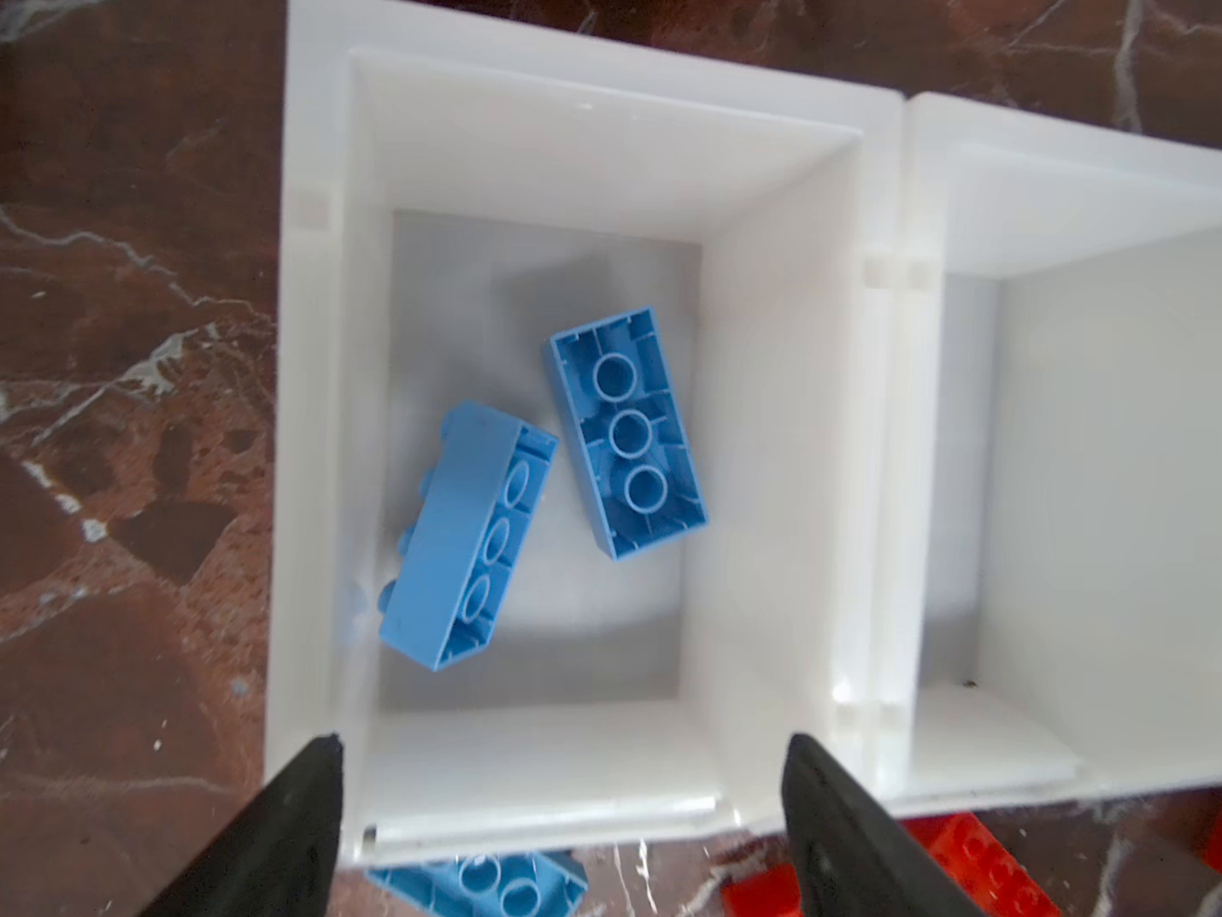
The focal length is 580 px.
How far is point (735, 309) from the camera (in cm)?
16.4
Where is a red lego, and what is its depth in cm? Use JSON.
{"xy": [960, 843], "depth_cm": 20.3}
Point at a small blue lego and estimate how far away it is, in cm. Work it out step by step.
Position in the image: (607, 366)
Edges: (595, 322), (656, 543)
Size in pixels = √((656 - 595)² + (543 - 322)²) = 229 px
True size ≈ 6.3 cm
Distance = focal length · true size / size in pixels = 580 · 6.3 / 229 = 16.0 cm
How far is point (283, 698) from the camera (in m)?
0.102
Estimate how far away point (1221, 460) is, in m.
0.154
